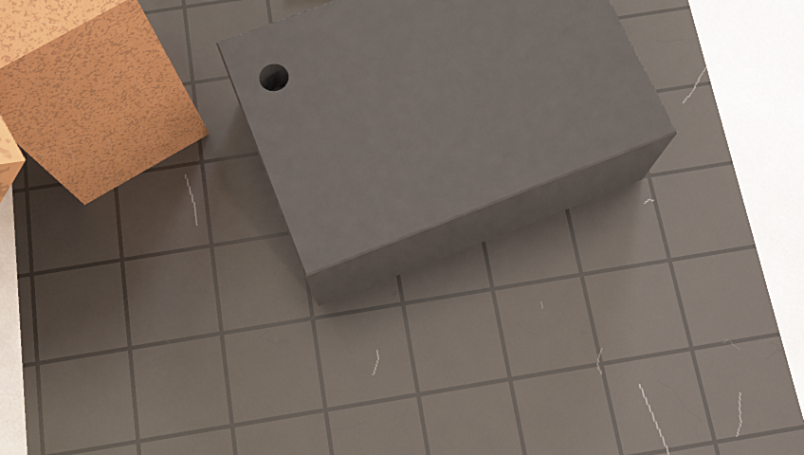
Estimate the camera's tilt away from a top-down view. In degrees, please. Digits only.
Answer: 16
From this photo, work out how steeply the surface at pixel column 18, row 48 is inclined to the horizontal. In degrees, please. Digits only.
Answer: 0
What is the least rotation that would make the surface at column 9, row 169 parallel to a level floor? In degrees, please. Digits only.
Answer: 90
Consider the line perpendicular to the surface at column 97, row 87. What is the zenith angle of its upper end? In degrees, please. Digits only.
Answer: 90
